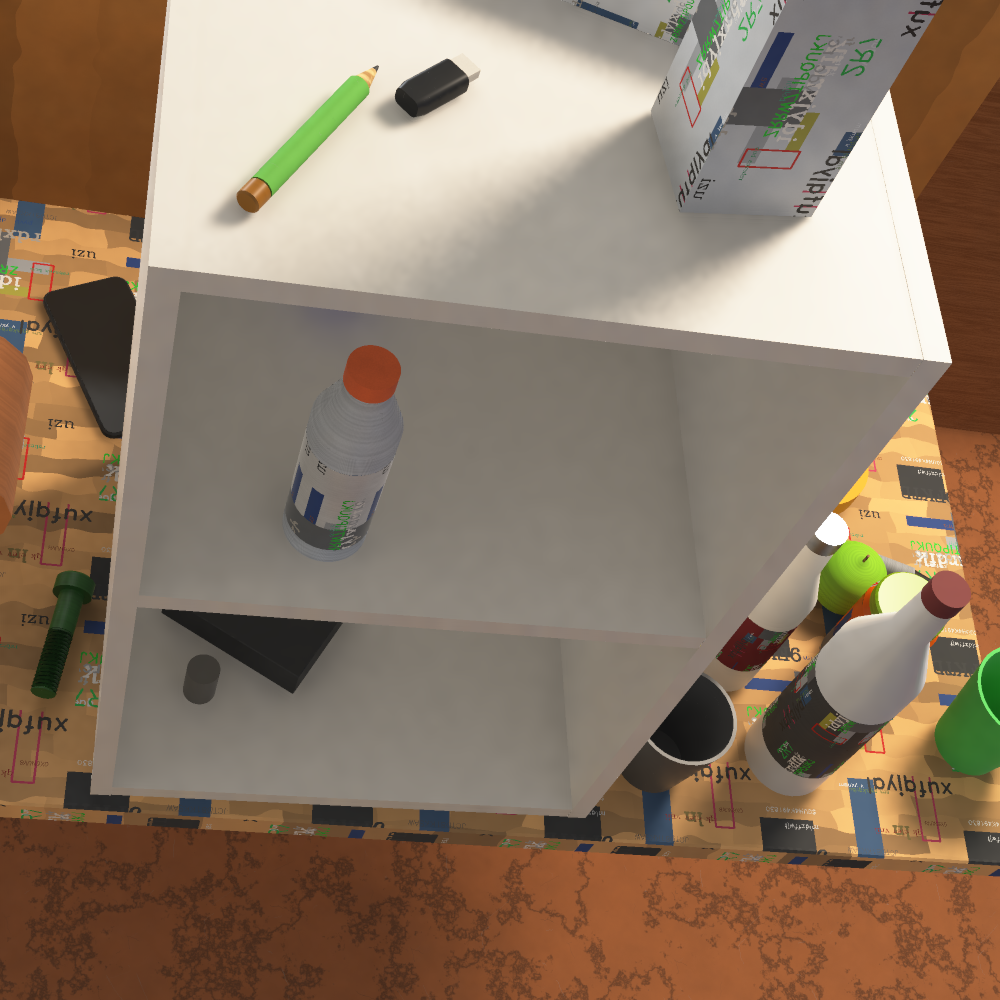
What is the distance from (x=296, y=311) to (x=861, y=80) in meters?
0.48

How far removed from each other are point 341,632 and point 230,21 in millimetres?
637

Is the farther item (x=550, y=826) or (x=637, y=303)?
(x=550, y=826)

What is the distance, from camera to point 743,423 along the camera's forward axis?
1038 millimetres

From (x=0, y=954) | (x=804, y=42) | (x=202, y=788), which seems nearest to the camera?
(x=804, y=42)

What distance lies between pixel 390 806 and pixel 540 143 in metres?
0.64

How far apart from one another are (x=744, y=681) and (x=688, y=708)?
3.32 inches

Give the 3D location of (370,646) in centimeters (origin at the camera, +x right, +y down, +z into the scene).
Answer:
(-10.6, 12.0, 135.3)

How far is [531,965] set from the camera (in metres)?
2.14

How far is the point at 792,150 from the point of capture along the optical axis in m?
0.80

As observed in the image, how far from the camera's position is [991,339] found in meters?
2.59

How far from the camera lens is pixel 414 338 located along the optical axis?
3.726 ft

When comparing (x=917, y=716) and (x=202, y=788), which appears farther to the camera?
(x=917, y=716)

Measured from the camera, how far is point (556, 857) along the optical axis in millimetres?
2230

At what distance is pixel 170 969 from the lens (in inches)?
79.86

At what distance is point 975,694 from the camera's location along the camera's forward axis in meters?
1.38

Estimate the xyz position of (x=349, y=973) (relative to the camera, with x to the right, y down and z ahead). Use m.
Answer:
(-0.189, 0.595, 2.080)
